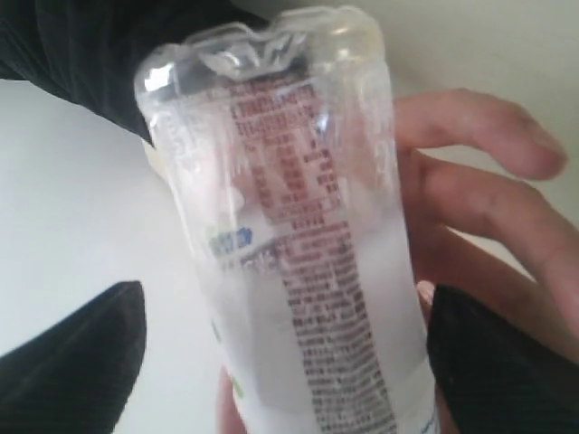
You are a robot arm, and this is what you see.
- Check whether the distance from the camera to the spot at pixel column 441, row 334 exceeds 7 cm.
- Yes.
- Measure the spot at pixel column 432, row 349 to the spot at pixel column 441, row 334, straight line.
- About 0.7 cm.
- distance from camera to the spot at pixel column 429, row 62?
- About 20.2 cm.
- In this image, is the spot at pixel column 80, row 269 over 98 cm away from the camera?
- No.
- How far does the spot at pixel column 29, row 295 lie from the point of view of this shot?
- About 58.8 cm.
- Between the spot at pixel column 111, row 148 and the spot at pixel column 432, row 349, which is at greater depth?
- The spot at pixel column 111, row 148.
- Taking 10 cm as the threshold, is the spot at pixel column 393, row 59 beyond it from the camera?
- Yes.
